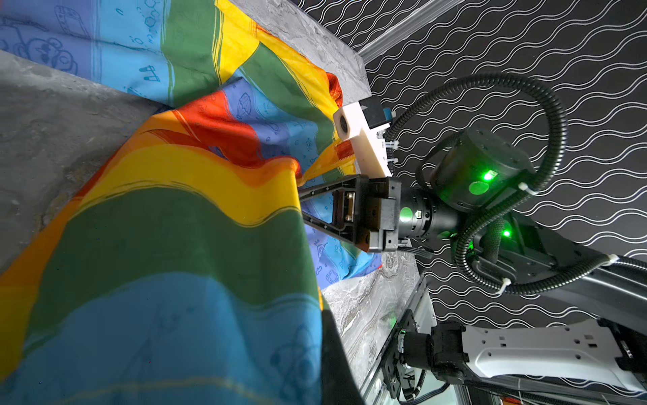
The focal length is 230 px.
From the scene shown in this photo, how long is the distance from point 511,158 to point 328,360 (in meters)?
0.225

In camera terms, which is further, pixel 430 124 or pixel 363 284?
pixel 430 124

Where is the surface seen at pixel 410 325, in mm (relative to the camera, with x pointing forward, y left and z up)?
(563, -232, -314)

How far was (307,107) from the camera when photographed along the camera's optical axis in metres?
0.345

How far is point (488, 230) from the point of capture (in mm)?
228

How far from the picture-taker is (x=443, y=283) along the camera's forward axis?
2.378 ft

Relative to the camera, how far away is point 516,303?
24.22 inches

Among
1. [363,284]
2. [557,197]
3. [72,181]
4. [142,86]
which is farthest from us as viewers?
[557,197]

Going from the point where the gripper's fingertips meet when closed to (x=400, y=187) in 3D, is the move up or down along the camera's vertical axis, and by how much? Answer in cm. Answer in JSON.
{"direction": "up", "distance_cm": 5.4}

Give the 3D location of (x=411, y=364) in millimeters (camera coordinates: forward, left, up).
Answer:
(66, -28, -48)

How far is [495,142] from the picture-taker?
21.5cm

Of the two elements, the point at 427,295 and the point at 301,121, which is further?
the point at 427,295

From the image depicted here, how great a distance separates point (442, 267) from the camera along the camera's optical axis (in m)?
0.722

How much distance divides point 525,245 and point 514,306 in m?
0.562

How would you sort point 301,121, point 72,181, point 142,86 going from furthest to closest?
point 301,121 → point 142,86 → point 72,181

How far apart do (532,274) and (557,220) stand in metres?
0.483

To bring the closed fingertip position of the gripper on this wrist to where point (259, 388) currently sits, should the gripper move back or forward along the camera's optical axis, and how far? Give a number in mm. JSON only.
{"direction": "back", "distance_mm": 29}

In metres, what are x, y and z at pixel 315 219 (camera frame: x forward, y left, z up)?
(0.222, 0.003, -0.025)

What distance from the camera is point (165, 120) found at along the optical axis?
19.3 centimetres

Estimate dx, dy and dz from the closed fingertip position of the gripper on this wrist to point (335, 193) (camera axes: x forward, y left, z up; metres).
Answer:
(0.150, -0.019, 0.049)

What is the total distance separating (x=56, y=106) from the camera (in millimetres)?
173

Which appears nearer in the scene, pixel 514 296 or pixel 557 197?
pixel 557 197

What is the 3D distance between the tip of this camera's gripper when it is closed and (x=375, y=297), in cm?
44.1

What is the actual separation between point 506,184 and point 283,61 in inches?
11.72

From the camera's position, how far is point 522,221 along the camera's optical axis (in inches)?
10.14

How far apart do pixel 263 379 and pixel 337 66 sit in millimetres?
641

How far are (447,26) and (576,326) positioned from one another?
28.15 inches
